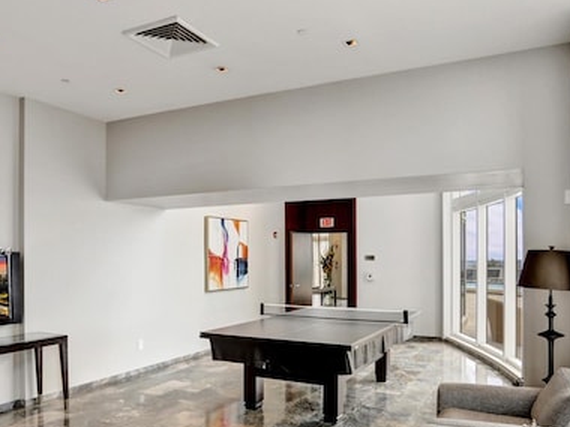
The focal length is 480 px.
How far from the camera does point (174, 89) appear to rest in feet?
16.5

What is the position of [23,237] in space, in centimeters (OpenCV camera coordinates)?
(-278, 27, 517)

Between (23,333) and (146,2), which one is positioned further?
(23,333)

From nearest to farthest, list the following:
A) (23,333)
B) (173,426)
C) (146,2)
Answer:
(146,2) → (173,426) → (23,333)

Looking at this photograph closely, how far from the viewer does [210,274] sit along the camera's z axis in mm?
7629

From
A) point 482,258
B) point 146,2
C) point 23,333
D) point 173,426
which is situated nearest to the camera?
point 146,2

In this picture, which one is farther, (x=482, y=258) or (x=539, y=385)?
(x=482, y=258)

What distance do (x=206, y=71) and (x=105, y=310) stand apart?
3.25 m

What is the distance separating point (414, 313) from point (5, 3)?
14.6ft

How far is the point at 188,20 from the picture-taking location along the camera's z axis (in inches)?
141

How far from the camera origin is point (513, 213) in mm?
6306

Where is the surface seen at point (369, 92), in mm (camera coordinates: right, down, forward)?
(810, -1142, 4633)

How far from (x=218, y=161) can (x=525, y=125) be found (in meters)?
3.10

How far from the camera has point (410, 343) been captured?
325 inches

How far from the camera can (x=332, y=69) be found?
14.7ft

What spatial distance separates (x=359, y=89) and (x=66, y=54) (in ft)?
8.48

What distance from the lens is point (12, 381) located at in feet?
16.2

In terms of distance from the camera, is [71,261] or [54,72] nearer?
[54,72]

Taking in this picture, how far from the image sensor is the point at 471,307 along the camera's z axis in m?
8.12

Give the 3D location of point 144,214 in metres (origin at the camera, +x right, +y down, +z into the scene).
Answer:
(-1.92, 0.04, 6.66)

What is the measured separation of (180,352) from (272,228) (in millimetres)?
3329

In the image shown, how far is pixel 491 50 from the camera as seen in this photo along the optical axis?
13.3 ft

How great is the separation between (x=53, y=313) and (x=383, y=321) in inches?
146
